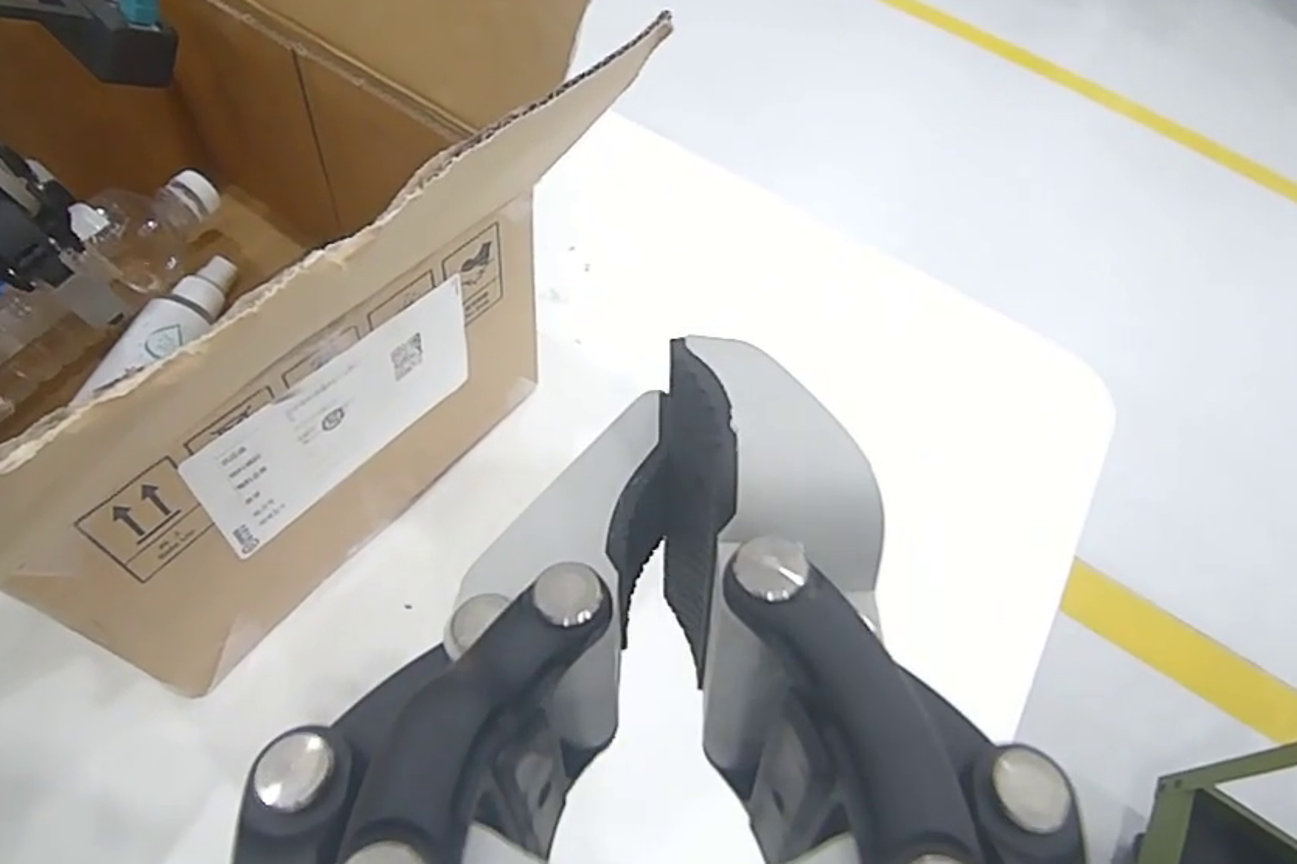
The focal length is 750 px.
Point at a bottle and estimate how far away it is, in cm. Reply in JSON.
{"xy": [171, 320], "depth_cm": 39.5}
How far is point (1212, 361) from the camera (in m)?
1.45
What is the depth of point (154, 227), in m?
0.42
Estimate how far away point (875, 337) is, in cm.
51.5
